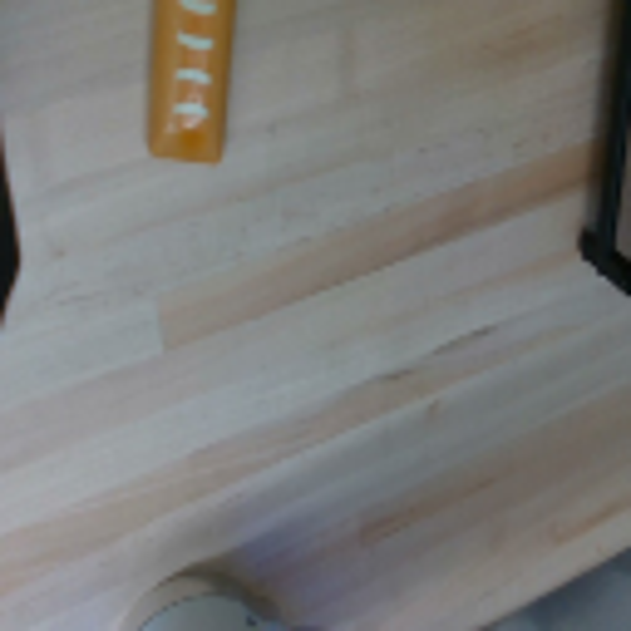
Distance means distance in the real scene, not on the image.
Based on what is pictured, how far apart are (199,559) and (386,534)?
0.18 metres

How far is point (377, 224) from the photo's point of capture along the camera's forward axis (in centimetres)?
48.4

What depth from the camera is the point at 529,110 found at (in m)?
0.50

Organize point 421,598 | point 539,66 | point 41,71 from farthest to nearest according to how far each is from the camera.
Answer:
1. point 421,598
2. point 539,66
3. point 41,71

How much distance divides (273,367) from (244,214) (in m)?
0.10

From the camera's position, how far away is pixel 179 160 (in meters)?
0.40

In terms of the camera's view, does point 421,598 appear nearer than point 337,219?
No

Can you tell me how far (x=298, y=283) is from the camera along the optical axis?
0.48 meters

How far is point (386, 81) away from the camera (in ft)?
1.48

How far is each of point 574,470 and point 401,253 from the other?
30.6 cm

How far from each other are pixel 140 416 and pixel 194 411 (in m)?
0.04

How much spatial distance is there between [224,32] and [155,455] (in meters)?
0.25

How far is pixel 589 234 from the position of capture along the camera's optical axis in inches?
21.82

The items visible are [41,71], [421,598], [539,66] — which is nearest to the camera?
[41,71]

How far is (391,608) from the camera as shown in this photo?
2.060 feet

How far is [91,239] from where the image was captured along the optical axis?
1.354 feet

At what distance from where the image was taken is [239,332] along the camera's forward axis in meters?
0.47

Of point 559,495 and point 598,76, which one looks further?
point 559,495

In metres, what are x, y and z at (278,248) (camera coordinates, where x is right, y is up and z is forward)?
(-0.029, 0.037, 0.461)

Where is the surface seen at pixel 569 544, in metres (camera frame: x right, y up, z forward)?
(0.286, -0.196, 0.695)

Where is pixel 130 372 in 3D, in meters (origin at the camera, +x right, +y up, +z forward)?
(-0.137, -0.032, 0.451)

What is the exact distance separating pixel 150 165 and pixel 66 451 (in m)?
0.17

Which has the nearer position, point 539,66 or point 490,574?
point 539,66
